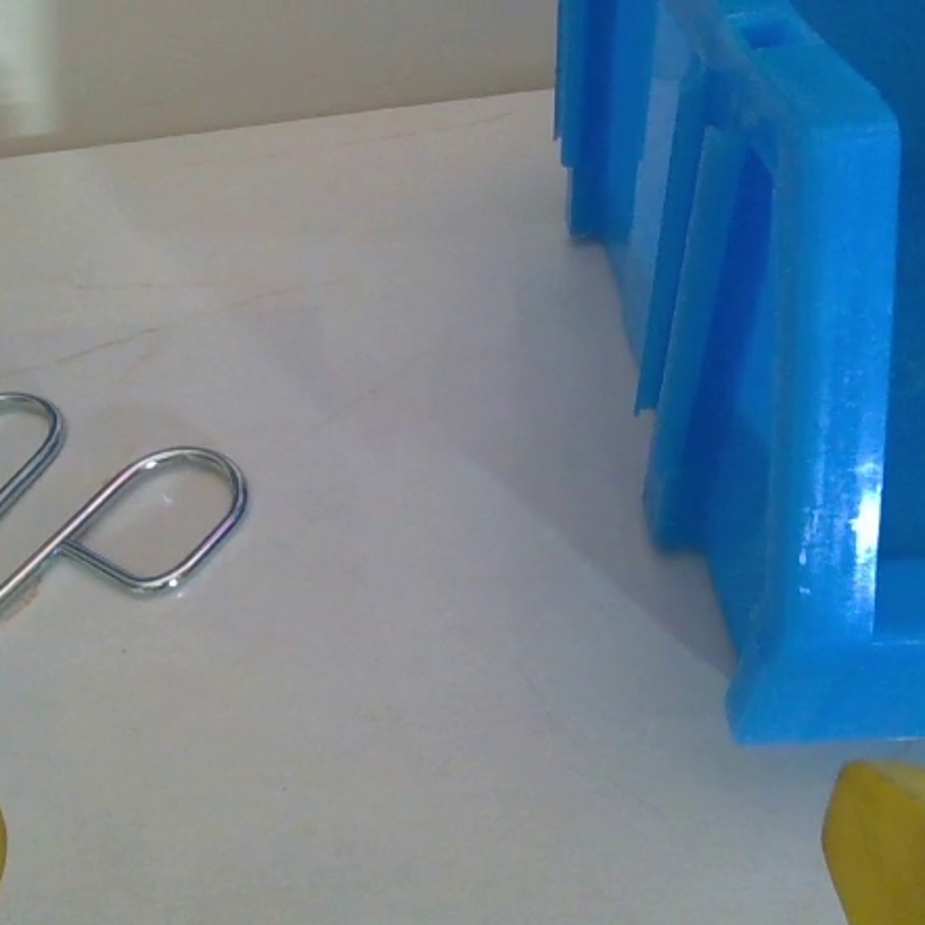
[request] In a per-half count of items, which half's total, left or right, does the blue tray @ column 821, row 183 not add to?
(A) left
(B) right
[reply] A
[request] Would the blue tray @ column 821, row 183 have to move rightward in the picture to reach its centre?
(A) yes
(B) no
[reply] B
